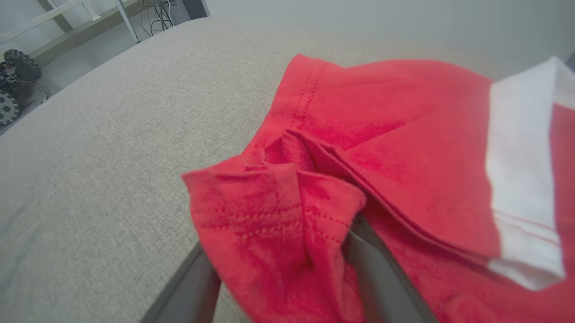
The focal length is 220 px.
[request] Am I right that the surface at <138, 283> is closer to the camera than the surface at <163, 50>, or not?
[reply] yes
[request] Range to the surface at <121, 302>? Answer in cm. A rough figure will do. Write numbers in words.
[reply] twelve centimetres
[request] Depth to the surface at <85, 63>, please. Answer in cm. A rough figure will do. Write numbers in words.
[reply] one hundred thirty-nine centimetres
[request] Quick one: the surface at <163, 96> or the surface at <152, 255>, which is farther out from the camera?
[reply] the surface at <163, 96>
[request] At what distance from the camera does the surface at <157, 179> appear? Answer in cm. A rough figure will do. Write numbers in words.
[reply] seventeen centimetres
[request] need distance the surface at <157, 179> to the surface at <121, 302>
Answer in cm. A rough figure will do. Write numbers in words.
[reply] eight centimetres
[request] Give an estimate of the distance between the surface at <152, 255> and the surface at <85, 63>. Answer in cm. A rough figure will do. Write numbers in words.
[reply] one hundred eighty-nine centimetres
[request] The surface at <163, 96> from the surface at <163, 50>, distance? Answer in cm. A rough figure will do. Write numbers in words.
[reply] eighteen centimetres
